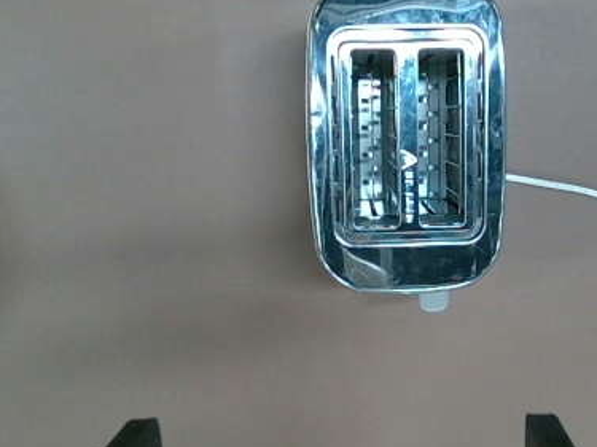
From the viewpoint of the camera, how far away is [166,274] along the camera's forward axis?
69.7 cm

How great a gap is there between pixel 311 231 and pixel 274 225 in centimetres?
4.0

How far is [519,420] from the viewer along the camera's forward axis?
0.69 metres

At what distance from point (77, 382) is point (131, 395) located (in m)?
0.06

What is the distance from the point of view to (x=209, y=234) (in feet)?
2.25

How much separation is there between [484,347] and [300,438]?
235 millimetres

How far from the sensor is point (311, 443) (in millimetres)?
718

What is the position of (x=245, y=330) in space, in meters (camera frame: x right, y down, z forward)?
(-0.056, 0.118, 0.701)

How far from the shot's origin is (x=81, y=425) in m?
0.74

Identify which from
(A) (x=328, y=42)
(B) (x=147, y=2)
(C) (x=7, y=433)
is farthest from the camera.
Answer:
(C) (x=7, y=433)

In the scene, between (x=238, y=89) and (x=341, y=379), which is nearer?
(x=238, y=89)

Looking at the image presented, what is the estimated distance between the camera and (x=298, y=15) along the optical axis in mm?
636

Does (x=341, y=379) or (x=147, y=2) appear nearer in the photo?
(x=147, y=2)

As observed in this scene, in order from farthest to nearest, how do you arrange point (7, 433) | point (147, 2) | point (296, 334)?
point (7, 433)
point (296, 334)
point (147, 2)

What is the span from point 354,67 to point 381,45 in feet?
0.16

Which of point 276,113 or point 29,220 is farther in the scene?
point 29,220

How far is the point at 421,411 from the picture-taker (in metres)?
0.70

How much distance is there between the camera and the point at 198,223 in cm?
68.4

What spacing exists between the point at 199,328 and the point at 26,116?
287mm

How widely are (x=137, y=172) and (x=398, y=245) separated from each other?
1.061 ft

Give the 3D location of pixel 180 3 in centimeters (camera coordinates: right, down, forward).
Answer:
(-11.9, -22.6, 64.5)

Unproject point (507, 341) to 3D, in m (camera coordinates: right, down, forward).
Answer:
(0.236, 0.134, 0.678)

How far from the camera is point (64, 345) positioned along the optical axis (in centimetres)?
72.1
